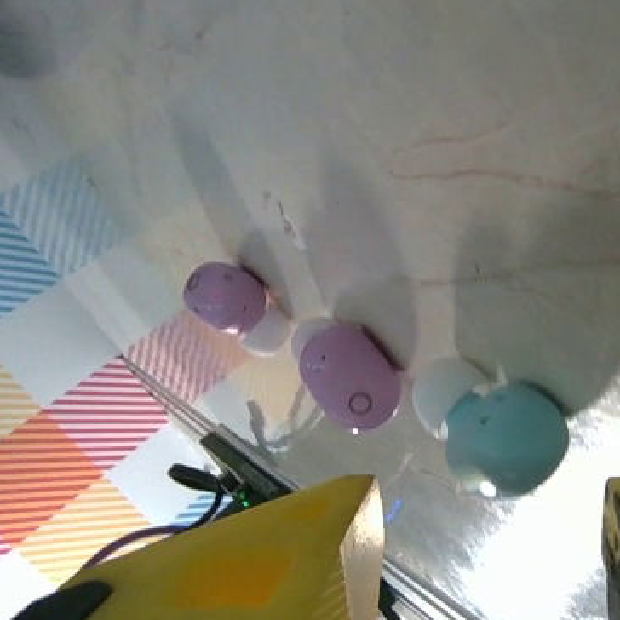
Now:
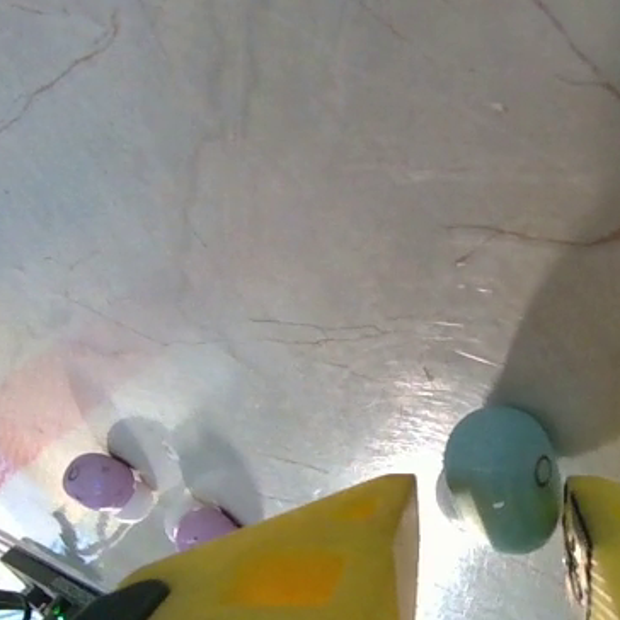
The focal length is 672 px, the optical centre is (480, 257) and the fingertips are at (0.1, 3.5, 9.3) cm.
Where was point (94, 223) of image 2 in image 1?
out of view
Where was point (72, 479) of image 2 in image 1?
[191, 288]
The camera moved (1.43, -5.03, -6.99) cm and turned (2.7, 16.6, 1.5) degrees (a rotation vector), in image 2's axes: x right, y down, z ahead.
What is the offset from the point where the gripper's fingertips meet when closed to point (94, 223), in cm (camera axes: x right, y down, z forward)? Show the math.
Same point in image 1: out of view, so can't triangulate
Depth by eye ≈ 12.4 cm
Right of the camera = (x − centre x) × depth ÷ focal length = (94 − 480) × 12.4 ÷ 672 = -7.1 cm
Down from the camera = (y − centre y) × depth ÷ focal length = (223 − 257) × 12.4 ÷ 672 = -0.6 cm
Offset = (right, down, depth) − fingertips = (-7.1, -0.6, 12.4) − (0.1, 3.5, 9.3) = (-7.2, -4.1, 3.1) cm
Between the fingers? no
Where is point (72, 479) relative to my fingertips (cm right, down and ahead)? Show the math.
Same point in image 1: (191, 288)
Lens distortion: small
With the camera's turn undone = (191, 288) rotated by (-2.7, -16.6, -1.5) degrees = (-82, 341)
Parallax in x = -82 − 72 = -154 px
Pixels from centre = -82 − 480 = -562 px
Depth = (focal length × move right − pixels from centre × move ahead) ÷ parallax = (672 × 1.43 − (-562) × (-6.99)) ÷ (-154) = (960.96 − 3928.38) ÷ (-154) = -2967.42 ÷ (-154) = 19.3 cm
Right of the camera ≈ -11.9 cm
Down from the camera ≈ 6.5 cm
Offset = (right, down, depth) − fingertips = (-11.9, 6.5, 19.3) − (0.1, 3.5, 9.3) = (-12.0, 3.0, 10.0) cm
Between the fingers? no
